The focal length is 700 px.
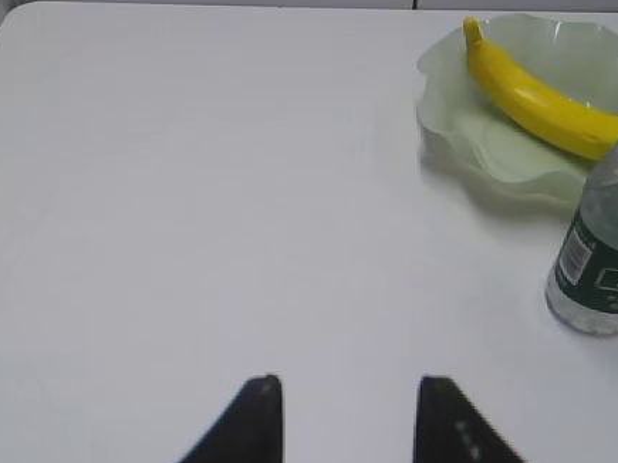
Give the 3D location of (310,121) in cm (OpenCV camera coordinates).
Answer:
(0.1, -9.0, 57.1)

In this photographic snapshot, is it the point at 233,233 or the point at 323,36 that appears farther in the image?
the point at 323,36

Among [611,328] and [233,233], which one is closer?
[611,328]

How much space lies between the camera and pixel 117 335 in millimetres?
421

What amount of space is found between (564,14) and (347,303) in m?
0.44

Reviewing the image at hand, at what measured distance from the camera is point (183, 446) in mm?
371

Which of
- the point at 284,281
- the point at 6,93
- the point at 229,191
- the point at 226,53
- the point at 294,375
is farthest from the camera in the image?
the point at 226,53

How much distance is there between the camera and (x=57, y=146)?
1.781ft

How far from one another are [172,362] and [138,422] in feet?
0.13

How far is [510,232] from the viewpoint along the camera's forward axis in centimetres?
48.6

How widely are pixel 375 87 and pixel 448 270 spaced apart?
0.700 feet

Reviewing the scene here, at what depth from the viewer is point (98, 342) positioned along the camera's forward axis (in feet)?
1.37

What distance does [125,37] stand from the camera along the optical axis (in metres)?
0.66

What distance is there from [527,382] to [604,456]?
2.16 inches

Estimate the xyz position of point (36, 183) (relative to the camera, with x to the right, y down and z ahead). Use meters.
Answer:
(-0.196, -0.034, 0.513)

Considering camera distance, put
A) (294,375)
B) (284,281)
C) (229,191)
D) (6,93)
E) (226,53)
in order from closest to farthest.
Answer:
(294,375), (284,281), (229,191), (6,93), (226,53)

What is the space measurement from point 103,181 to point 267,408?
1.452 feet

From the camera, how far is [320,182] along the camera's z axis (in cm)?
51.9

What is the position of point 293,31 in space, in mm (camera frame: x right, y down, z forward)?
(-15, -190, 669)

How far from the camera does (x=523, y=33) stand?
58.4cm

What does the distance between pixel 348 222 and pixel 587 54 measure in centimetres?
26.7

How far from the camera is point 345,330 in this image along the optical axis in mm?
425

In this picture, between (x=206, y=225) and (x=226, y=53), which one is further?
(x=226, y=53)
